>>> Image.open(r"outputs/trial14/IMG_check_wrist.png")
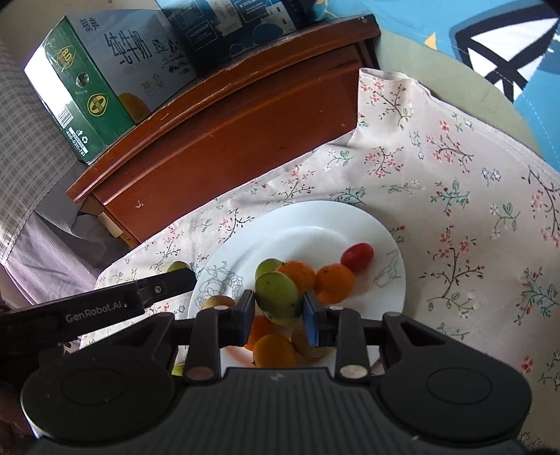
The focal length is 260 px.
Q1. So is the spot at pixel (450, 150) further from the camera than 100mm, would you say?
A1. yes

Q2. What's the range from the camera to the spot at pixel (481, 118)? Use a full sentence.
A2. The range from the camera to the spot at pixel (481, 118) is 137mm.

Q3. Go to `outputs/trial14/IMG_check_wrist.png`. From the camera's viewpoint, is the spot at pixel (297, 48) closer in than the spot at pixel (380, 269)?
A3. no

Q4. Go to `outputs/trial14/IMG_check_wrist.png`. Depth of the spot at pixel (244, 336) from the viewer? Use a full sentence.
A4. Along the camera's viewing axis, the spot at pixel (244, 336) is 100mm out.

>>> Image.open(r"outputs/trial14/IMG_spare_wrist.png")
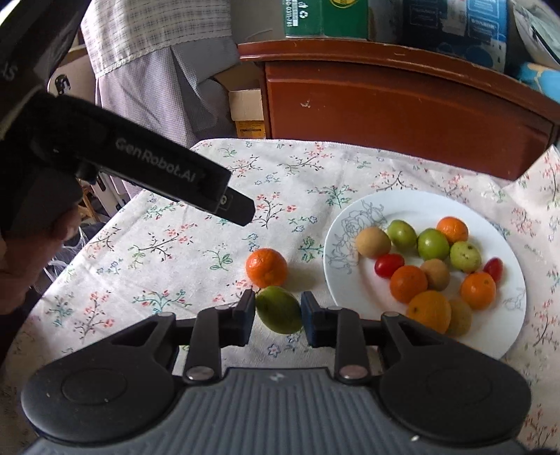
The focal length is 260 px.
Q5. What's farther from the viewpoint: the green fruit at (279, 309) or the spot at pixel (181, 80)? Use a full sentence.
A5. Comparing how far the green fruit at (279, 309) and the spot at pixel (181, 80) are from the camera, the farther is the spot at pixel (181, 80).

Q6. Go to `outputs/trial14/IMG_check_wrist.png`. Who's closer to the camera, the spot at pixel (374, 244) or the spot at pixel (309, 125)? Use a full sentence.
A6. Of the spot at pixel (374, 244) and the spot at pixel (309, 125), the camera is closer to the spot at pixel (374, 244).

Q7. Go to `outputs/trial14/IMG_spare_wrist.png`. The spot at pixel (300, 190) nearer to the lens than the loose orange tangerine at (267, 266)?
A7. no

